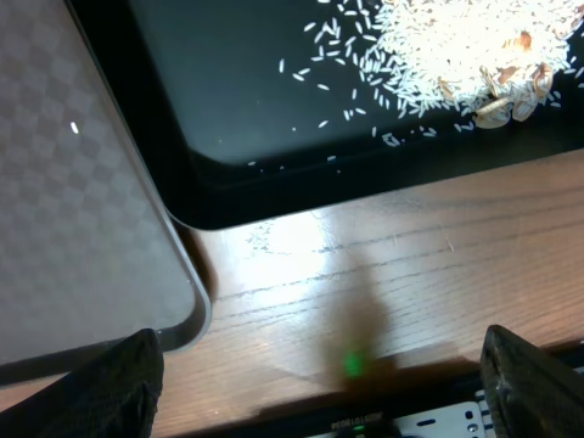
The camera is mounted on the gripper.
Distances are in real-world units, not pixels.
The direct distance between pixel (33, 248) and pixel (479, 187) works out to 31.0 cm.
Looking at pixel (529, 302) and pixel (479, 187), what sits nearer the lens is pixel (479, 187).
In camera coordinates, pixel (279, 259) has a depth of 28.7 cm.
